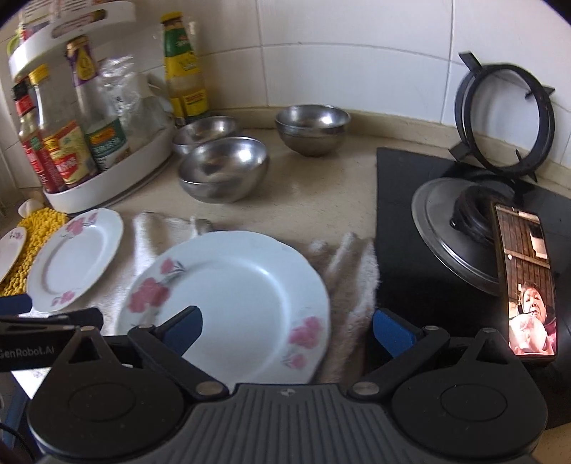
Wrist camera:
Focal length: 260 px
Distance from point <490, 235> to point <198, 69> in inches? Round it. 20 inches
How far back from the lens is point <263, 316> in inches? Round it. 8 inches
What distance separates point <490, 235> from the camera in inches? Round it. 9 inches
